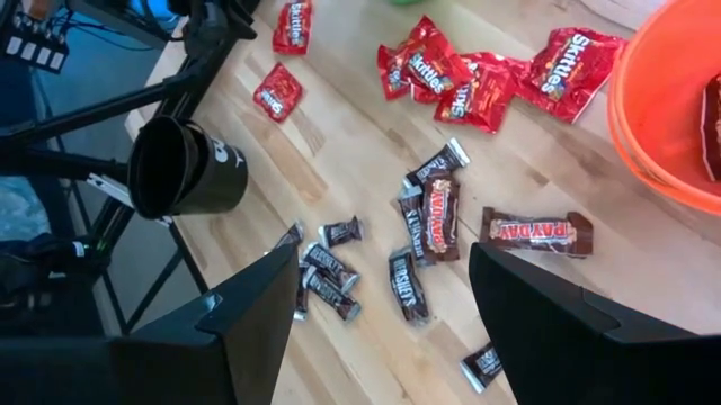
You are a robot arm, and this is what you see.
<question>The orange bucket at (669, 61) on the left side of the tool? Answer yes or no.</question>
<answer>no</answer>
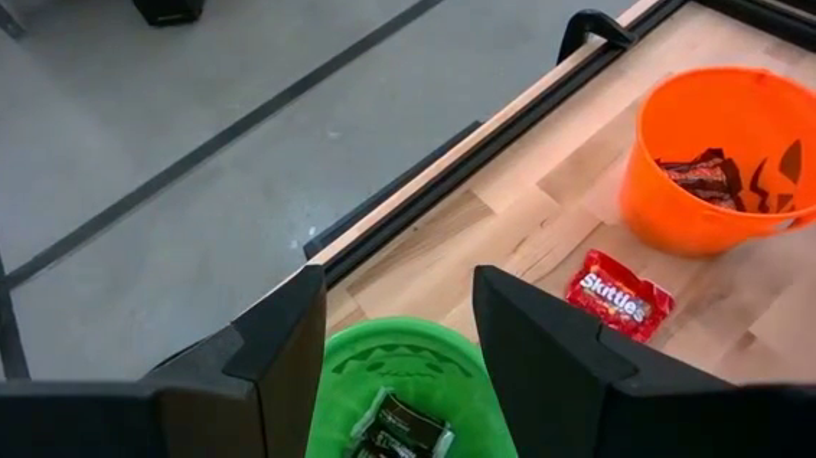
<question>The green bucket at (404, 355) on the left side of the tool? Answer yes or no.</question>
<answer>no</answer>
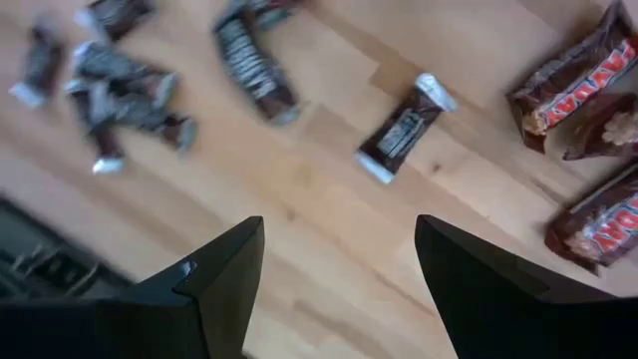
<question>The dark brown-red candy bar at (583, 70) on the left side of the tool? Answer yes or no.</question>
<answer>no</answer>
